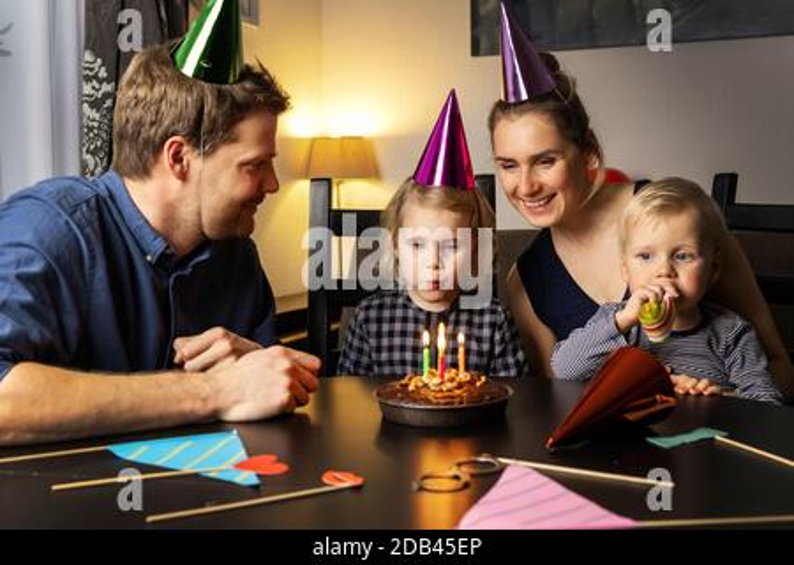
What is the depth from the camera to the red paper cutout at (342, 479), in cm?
95.2
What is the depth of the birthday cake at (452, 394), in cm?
122.1
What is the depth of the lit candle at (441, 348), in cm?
129.1
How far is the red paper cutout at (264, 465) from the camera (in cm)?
99.9
